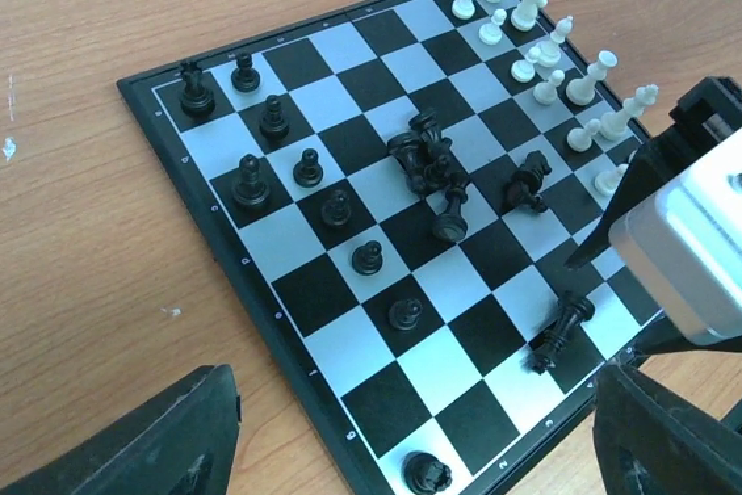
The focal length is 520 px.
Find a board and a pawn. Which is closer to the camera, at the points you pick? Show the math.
Board: pixel (448, 387), depth ~ 24.6 cm
Pawn: pixel (491, 29), depth ~ 34.5 cm
Comparison: 24.6 < 34.5
Answer: board
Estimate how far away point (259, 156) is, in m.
0.273
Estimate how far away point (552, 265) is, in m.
0.289
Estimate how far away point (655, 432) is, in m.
0.071
